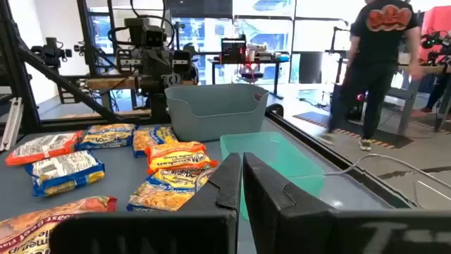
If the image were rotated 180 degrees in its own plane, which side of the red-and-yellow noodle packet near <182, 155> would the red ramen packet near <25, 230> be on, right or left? right
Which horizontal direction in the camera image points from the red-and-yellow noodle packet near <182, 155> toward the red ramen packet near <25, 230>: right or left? left
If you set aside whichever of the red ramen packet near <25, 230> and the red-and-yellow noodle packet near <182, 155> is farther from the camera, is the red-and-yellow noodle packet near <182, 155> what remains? no
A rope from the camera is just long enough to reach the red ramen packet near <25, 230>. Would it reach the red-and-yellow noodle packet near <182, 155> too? no
